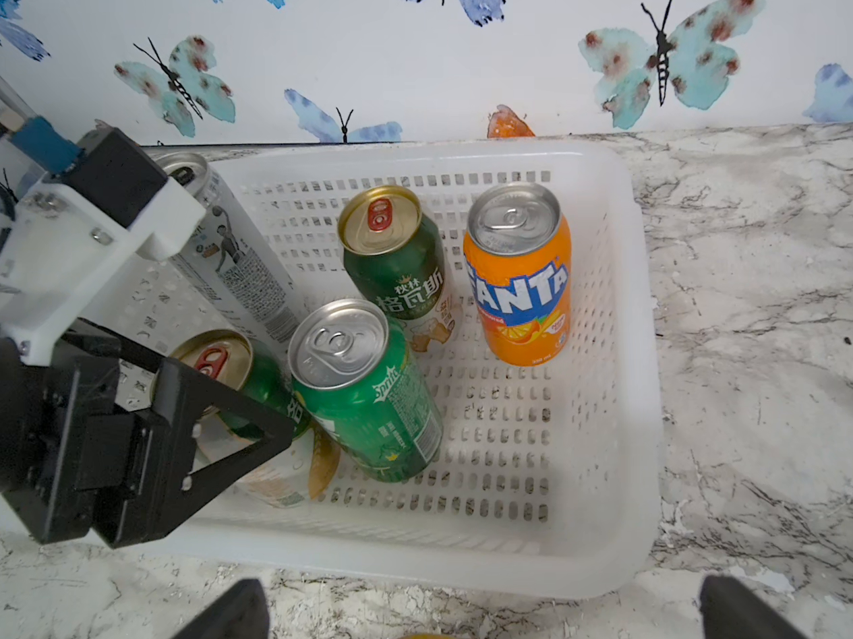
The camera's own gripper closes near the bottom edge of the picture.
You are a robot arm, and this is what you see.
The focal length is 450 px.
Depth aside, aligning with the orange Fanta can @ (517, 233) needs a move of 2.2 cm to the right and 3.0 cm up.
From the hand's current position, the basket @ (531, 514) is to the right.
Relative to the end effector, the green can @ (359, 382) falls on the left.
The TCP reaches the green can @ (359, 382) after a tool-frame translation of 5.6 cm to the left, 2.2 cm down and 12.6 cm forward.
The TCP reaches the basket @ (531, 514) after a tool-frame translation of 3.4 cm to the right, 12.4 cm down and 14.9 cm forward.
